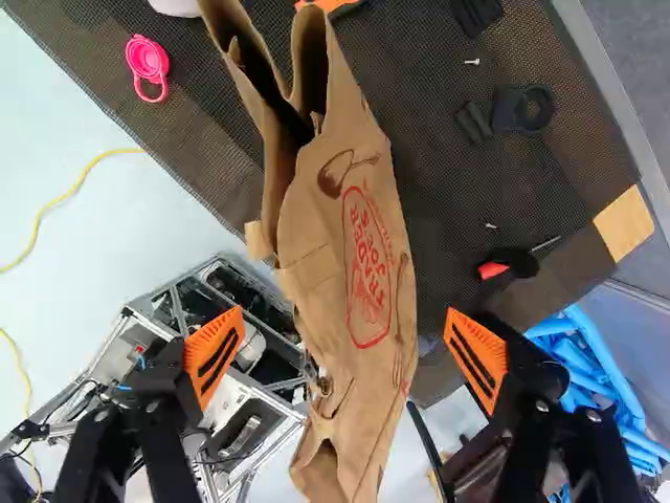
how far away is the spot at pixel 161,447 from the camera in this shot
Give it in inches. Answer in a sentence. The distance from the camera to the spot at pixel 161,447 is 3.5 in.
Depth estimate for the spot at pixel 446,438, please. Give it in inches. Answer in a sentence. Seen from the camera, the spot at pixel 446,438 lies at a depth of 56.7 in.
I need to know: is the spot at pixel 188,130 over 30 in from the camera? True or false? false
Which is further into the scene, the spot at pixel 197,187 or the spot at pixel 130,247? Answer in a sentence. Of the spot at pixel 197,187 and the spot at pixel 130,247, the one sitting further away is the spot at pixel 130,247.
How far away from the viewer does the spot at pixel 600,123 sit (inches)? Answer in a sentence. The distance from the camera to the spot at pixel 600,123 is 16.3 in.
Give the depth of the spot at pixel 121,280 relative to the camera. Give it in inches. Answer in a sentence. From the lens, the spot at pixel 121,280 is about 44.3 in away.
